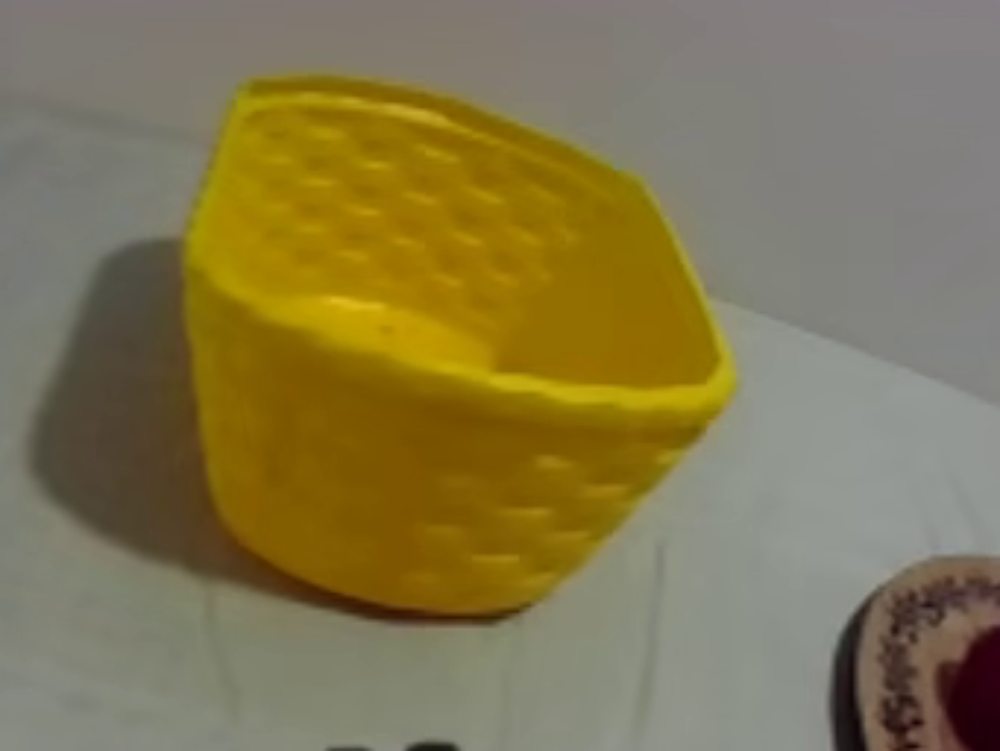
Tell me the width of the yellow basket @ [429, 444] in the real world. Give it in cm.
17 centimeters.
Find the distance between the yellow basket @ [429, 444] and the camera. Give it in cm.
34 centimeters.
